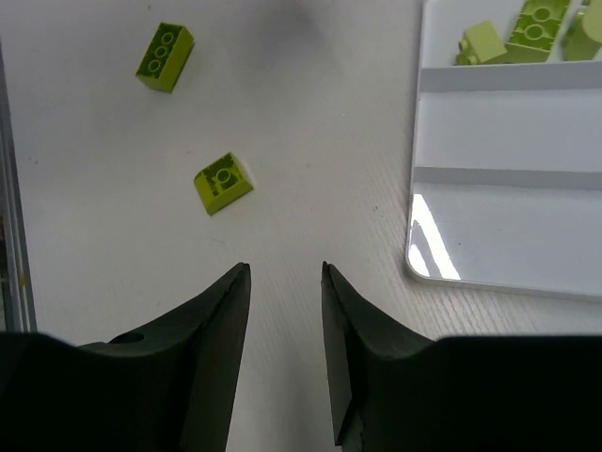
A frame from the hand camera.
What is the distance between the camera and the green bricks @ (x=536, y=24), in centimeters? 27.1
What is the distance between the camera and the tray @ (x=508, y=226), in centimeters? 26.6
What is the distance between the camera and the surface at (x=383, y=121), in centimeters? 31.1
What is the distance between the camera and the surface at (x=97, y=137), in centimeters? 39.2
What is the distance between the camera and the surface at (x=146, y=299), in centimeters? 33.1
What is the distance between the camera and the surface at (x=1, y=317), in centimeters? 37.0
